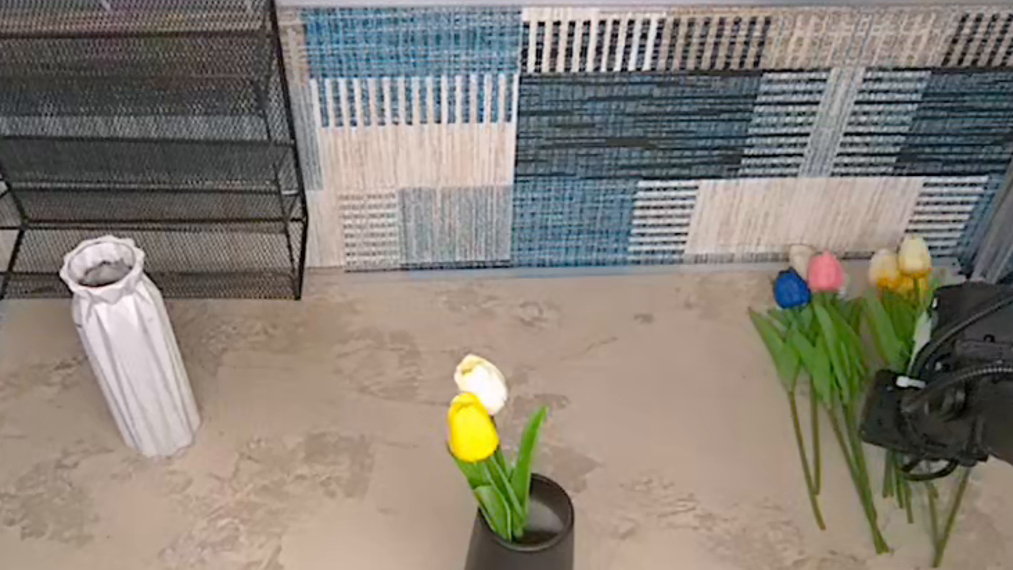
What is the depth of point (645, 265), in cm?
128.7
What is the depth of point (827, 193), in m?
1.22
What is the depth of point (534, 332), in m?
1.20
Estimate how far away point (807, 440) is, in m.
1.08
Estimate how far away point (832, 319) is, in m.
1.14
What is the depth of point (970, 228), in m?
1.26
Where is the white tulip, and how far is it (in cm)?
(512, 488), 78.2 cm
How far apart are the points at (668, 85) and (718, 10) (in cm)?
9.3
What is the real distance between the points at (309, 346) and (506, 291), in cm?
24.0
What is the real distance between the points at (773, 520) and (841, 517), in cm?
6.8
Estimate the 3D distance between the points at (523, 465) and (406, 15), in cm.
49.4
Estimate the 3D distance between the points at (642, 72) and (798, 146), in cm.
21.6
